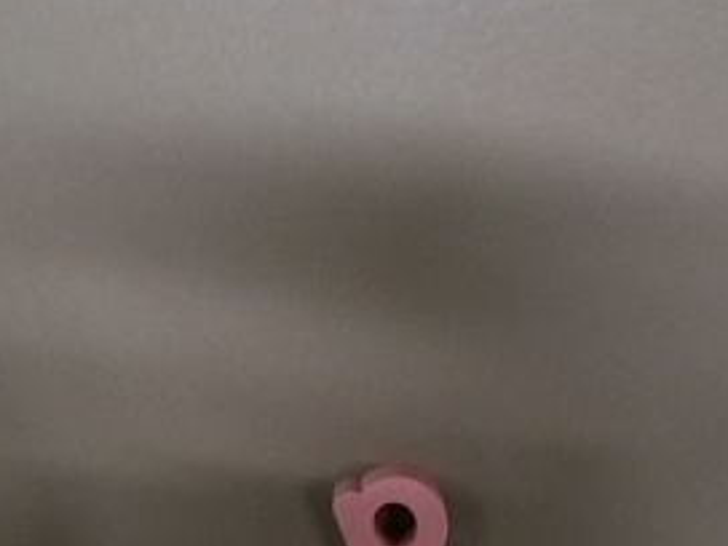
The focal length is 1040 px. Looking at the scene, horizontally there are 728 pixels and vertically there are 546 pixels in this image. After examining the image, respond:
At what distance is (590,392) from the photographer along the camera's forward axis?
0.252m

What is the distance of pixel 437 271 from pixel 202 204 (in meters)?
0.057

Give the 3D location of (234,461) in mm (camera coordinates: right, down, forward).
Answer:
(-32, 46, 256)

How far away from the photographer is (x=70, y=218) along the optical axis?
0.798 feet

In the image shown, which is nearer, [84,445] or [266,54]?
[266,54]

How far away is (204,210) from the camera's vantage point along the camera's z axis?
0.243 meters

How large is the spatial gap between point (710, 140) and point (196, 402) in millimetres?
136

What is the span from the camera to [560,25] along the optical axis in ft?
0.764

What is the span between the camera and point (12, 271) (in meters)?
0.246

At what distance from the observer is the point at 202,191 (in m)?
0.242

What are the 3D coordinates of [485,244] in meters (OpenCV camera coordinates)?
(0.029, -0.007, 0.244)

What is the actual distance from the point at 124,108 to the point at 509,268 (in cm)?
9.7

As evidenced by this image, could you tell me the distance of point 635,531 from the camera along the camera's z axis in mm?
259

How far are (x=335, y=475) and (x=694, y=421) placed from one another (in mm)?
88

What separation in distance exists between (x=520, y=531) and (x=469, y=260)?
0.070 metres

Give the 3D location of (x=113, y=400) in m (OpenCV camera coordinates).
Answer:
(-0.061, 0.031, 0.253)

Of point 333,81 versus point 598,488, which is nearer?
point 333,81

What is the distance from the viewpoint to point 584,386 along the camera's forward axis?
9.89 inches

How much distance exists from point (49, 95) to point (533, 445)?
5.59 inches

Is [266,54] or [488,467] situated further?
[488,467]

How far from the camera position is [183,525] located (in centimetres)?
26.0
